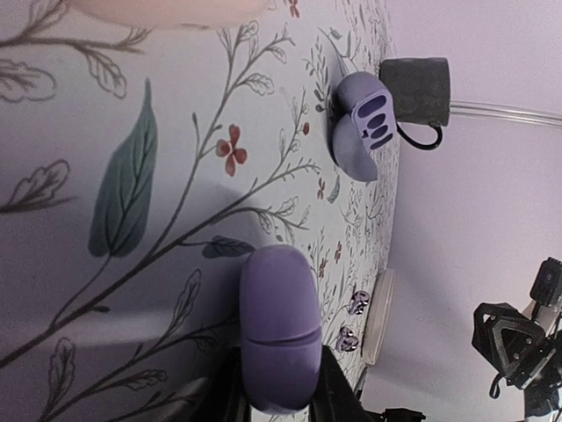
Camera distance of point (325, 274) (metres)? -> Roughly 0.184 metres from the viewpoint.
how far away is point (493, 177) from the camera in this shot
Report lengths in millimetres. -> I'd say 646 millimetres.
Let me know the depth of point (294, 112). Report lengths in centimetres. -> Roughly 11.9 centimetres.
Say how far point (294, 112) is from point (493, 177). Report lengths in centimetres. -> Best guess: 77.0 centimetres.
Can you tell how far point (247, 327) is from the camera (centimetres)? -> It's roughly 6.5 centimetres from the lens.
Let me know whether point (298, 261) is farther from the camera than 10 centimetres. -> no
